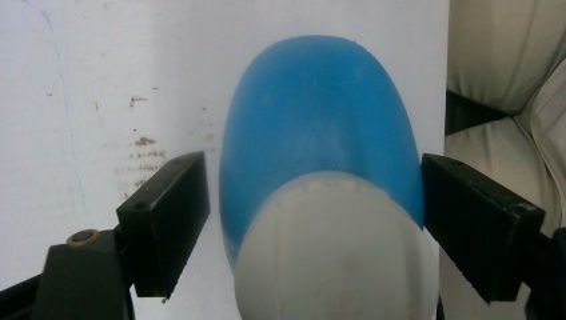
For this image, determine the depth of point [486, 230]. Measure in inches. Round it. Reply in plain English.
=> Close to 3 inches.
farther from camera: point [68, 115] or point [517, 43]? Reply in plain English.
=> That's point [517, 43].
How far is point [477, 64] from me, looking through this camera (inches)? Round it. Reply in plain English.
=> 14 inches from the camera.
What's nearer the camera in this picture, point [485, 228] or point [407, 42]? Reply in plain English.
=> Should be point [485, 228].
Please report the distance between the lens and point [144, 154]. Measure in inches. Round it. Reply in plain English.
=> The camera is 9 inches from point [144, 154].
